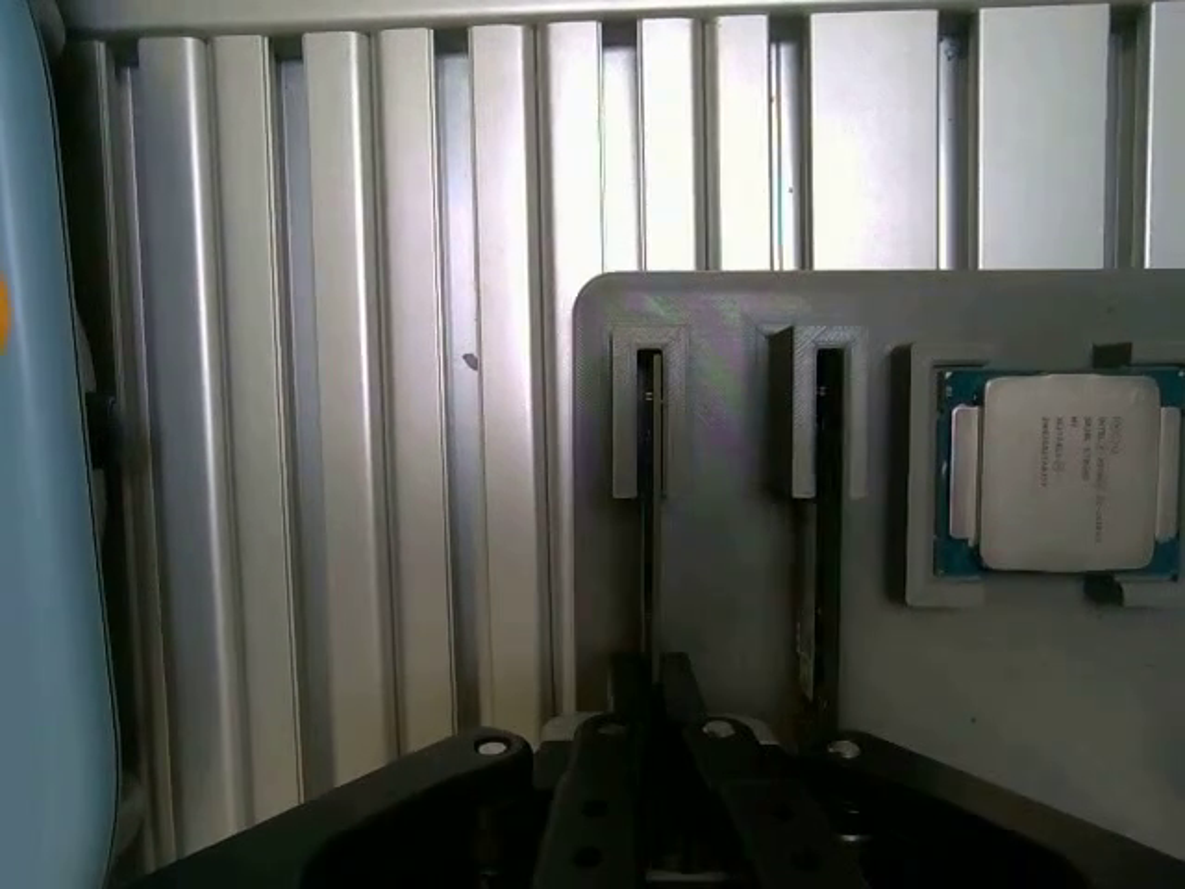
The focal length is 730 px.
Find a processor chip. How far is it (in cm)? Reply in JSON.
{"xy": [1071, 439], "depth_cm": 15.3}
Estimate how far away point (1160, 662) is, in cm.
16.8
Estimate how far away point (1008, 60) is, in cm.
17.1
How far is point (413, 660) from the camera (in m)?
0.183
